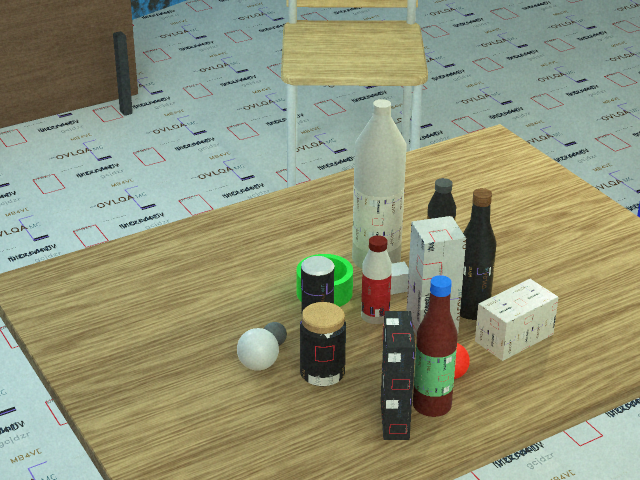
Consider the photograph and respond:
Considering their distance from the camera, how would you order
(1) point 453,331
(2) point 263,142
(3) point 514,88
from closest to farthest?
1. (1) point 453,331
2. (2) point 263,142
3. (3) point 514,88

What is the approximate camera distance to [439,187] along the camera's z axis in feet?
7.136

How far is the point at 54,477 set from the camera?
298.7 centimetres

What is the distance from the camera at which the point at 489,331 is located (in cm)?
203.1

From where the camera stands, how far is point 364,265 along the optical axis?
6.769 feet

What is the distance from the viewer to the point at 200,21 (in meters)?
5.192

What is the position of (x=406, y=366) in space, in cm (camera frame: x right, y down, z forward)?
(12.3, 18.0, 179.7)

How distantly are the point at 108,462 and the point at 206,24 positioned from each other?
355.1 cm

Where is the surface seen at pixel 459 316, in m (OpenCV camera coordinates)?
(0.228, 0.125, 2.066)

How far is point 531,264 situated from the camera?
226.0 centimetres

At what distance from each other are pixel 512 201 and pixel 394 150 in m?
0.415

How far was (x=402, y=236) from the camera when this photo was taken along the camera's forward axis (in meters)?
2.333

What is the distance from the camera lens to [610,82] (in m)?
4.749

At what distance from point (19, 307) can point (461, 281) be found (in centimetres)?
74.7

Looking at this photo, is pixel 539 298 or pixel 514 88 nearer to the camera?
pixel 539 298

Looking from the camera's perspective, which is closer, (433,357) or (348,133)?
(433,357)

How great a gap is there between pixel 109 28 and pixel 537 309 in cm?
278.9
